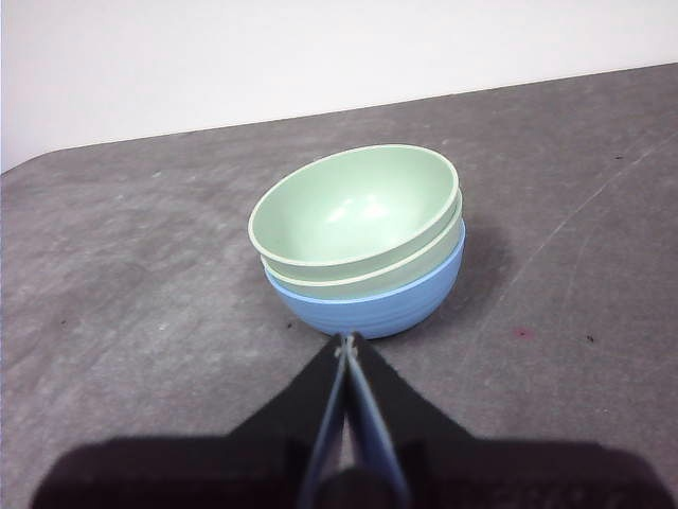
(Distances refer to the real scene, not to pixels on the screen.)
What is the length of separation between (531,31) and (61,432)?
684mm

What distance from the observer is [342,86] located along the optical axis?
2.475 ft

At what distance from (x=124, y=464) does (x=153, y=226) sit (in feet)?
1.771

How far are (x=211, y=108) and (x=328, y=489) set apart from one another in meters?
0.843

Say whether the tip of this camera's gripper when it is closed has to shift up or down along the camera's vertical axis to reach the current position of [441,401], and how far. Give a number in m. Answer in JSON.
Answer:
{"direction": "down", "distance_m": 0.056}

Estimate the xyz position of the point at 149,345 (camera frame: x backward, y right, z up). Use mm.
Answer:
(-364, -150, -70)

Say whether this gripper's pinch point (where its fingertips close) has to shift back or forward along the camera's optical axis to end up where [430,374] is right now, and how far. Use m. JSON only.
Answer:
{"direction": "forward", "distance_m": 0.148}

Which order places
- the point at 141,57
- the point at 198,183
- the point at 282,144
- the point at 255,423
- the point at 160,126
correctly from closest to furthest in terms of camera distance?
the point at 255,423
the point at 198,183
the point at 282,144
the point at 141,57
the point at 160,126

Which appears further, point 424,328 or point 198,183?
point 198,183

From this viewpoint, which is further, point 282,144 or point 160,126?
point 160,126

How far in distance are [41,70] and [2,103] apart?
13.4cm

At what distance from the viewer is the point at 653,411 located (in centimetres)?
23.2

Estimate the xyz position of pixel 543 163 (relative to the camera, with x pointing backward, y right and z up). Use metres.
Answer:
(-0.469, 0.192, 0.087)

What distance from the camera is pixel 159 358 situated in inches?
13.69

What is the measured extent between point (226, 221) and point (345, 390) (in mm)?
433

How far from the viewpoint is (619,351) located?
26.6 cm

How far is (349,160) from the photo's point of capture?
0.357 meters

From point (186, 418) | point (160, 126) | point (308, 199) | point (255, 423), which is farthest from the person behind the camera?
point (160, 126)

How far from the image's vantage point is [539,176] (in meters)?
0.450

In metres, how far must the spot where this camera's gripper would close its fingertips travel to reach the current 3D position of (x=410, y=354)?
0.173

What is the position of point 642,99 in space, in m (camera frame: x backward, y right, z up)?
(-0.545, 0.336, 0.175)

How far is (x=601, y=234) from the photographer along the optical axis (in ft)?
1.168

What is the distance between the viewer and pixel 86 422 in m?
0.309

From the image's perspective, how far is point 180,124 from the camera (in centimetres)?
86.8

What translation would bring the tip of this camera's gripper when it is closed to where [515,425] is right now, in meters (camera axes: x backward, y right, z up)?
(-0.108, 0.085, -0.061)

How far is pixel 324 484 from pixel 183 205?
0.554 meters

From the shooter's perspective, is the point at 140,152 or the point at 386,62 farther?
the point at 140,152
